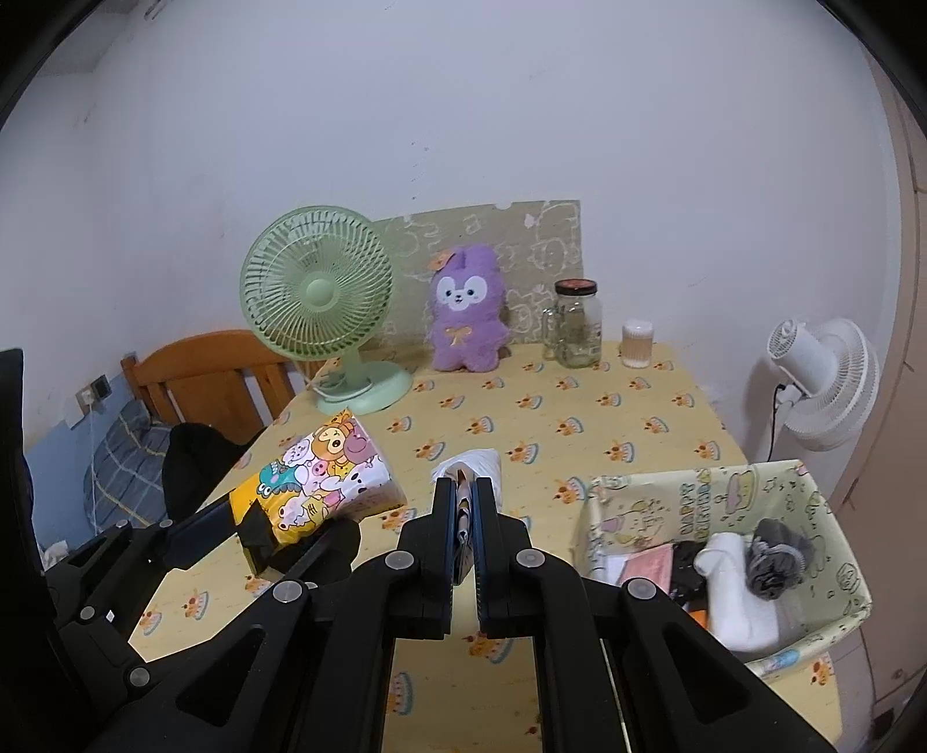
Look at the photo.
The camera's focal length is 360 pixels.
If pixel rows were numbered from the bottom of the photo upward, which of the small packet at <333, 474> or the purple plush would sit on a higher-numbered row? the purple plush
Flicking between left and right images of a stereo camera here, which would appear to jump less: the purple plush or the small packet at <333, 474>? the purple plush
In a top-to-bottom list of what's in the photo, would the small packet at <333, 474> be placed ahead of the purple plush? no
Under the convention that brightness falls off with distance from the lens in a depth image, which object shows up more brightly, the small packet at <333, 474> or the purple plush? the small packet
